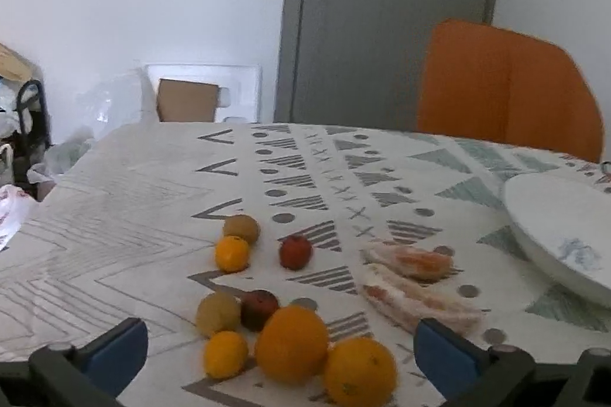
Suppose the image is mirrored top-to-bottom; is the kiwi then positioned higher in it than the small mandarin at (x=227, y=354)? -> No
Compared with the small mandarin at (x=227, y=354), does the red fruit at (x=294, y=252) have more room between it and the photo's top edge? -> No
